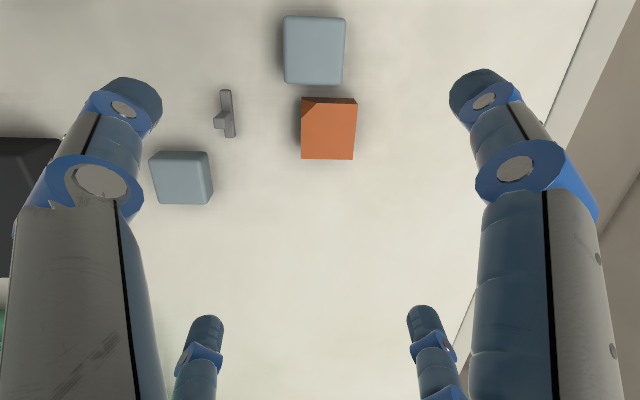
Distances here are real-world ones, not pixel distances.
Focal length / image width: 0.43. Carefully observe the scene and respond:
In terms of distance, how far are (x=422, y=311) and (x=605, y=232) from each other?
6.171ft

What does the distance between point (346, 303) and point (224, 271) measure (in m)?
0.176

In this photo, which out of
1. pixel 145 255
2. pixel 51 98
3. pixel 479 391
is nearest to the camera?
pixel 479 391

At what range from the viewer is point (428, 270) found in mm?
395

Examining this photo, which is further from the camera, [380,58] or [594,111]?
[594,111]

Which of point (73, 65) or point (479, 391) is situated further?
point (73, 65)

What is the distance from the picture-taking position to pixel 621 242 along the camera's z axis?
1.380 meters

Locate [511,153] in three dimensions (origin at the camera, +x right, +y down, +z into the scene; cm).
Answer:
(4.3, -1.0, 6.6)

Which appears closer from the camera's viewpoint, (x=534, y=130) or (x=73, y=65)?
(x=534, y=130)

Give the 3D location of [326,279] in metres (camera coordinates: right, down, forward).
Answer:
(0.009, 0.108, 0.395)

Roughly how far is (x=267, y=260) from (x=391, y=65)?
26.4 cm

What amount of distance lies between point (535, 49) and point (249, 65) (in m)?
0.261

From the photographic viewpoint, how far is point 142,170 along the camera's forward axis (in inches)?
12.12

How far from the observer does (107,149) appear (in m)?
0.068

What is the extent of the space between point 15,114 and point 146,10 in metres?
0.166

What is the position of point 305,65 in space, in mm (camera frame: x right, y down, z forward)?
(-12, -110, 239)

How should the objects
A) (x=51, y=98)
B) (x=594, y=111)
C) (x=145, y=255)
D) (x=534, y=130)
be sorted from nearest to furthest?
1. (x=534, y=130)
2. (x=51, y=98)
3. (x=145, y=255)
4. (x=594, y=111)

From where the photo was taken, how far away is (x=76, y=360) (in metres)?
0.039

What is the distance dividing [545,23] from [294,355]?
521 mm

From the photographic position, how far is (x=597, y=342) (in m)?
0.040

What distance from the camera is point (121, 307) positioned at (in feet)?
0.153

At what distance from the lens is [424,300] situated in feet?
1.391

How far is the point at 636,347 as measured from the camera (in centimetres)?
131.2
